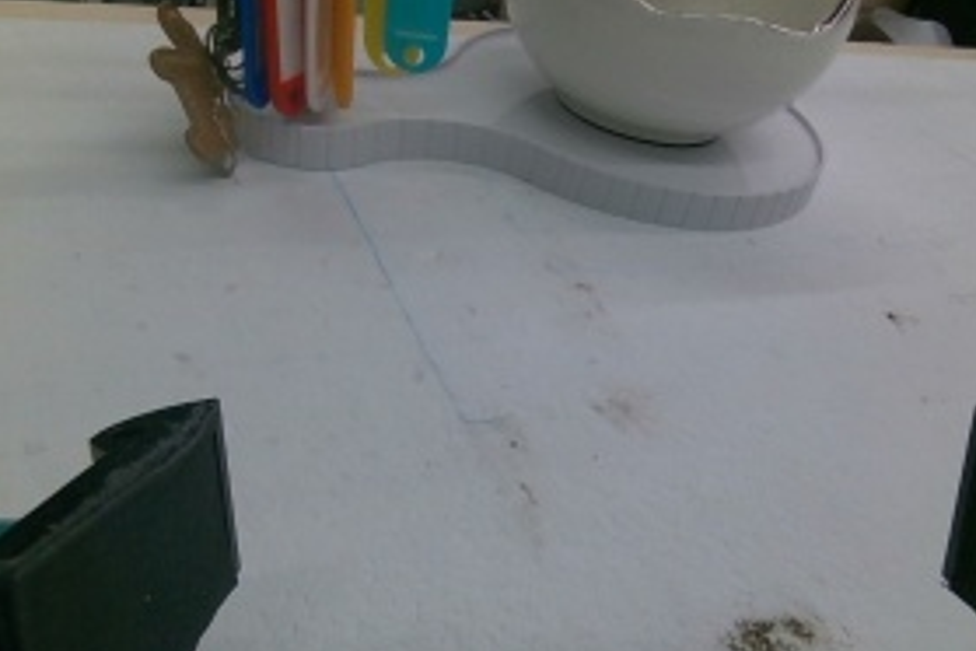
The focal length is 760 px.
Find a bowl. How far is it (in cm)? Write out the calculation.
Location: (676, 54)
Edges: (533, 57), (830, 57)
Apparent size = 830 - 533 = 297 px
Real size ≈ 10.8 cm
Distance = focal length · real size / apparent size = 760 · 10.8 / 297 = 27.6 cm
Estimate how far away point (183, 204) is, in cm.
23.8
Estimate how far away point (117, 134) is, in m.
0.26
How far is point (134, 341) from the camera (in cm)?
19.2
